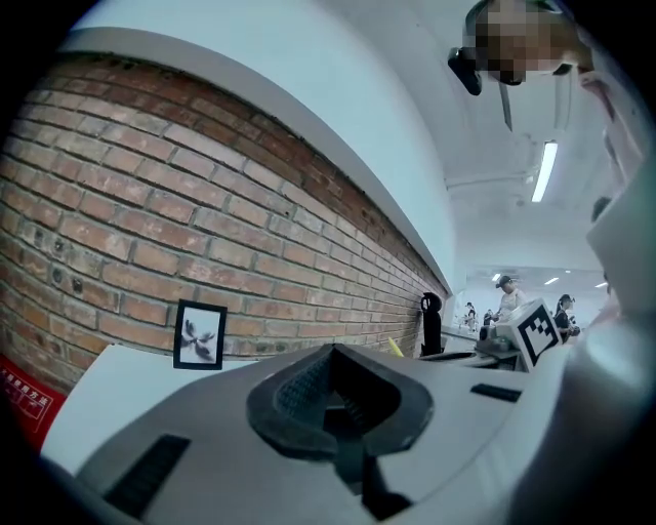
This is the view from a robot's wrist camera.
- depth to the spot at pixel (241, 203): 351 mm.
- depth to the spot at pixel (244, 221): 360 mm.
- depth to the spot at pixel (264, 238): 399 mm.
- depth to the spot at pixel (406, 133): 768 mm.
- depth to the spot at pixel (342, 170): 525 mm.
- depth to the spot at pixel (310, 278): 503 mm.
